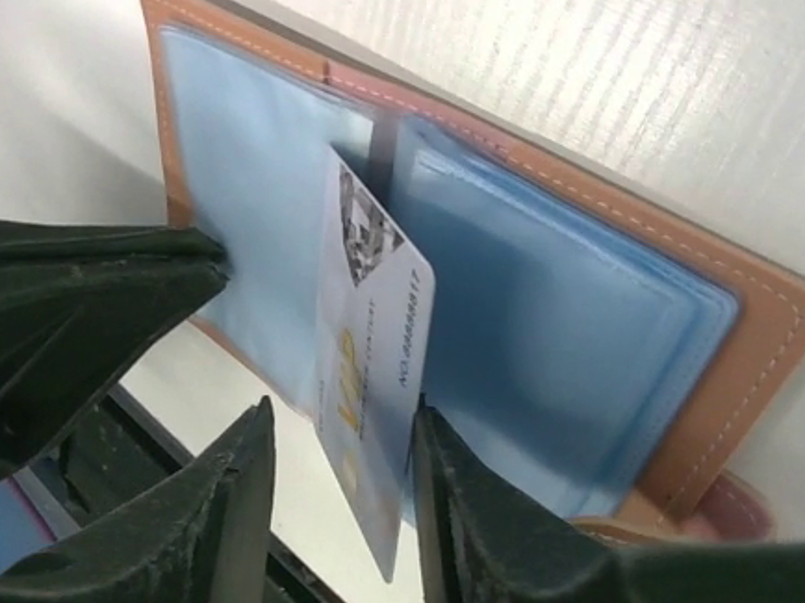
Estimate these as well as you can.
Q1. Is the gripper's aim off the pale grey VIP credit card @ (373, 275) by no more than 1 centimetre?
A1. No.

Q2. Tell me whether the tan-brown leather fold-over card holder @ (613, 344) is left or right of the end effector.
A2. Right, no doubt.

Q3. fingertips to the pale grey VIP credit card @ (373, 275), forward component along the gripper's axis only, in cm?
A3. It's 1.6 centimetres.

